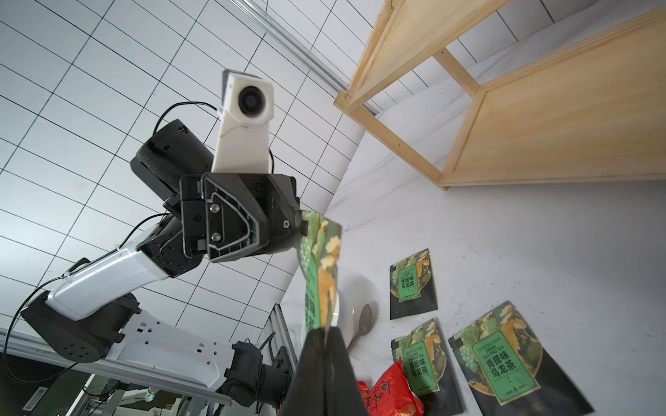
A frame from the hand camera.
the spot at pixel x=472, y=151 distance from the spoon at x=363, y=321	12.4 inches
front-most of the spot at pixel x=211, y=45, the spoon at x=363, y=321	the spoon at x=363, y=321
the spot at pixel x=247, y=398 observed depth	17.9 inches
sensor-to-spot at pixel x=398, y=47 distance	10.1 inches
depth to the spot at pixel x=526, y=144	11.2 inches
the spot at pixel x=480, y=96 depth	15.2 inches
